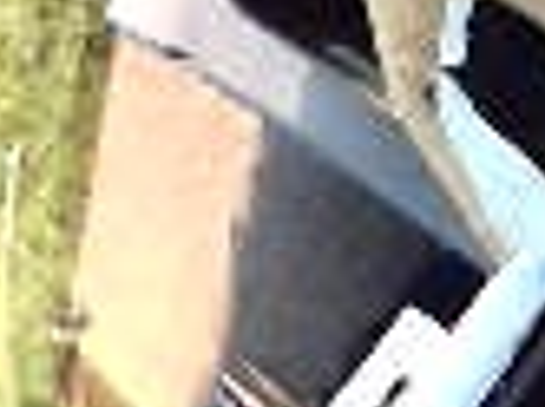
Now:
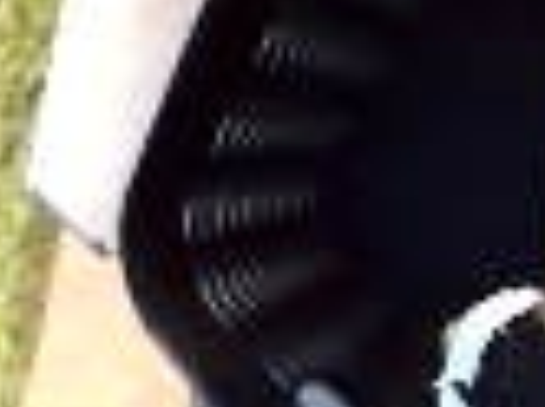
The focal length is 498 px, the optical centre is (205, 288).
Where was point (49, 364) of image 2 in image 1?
[96, 244]
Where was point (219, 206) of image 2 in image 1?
out of view
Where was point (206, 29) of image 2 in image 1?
out of view
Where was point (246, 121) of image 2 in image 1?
out of view
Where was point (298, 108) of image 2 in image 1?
out of view
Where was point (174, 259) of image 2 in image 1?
out of view
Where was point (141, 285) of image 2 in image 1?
out of view
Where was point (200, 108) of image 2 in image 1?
out of view
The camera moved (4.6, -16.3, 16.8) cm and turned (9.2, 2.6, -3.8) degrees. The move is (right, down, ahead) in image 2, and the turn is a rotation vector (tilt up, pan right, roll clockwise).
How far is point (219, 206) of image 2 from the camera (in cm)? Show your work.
In image 1: out of view, so can't triangulate
Depth by eye ≈ 22.5 cm
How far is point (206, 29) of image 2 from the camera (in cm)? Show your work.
In image 1: out of view, so can't triangulate
Depth by eye ≈ 15.3 cm
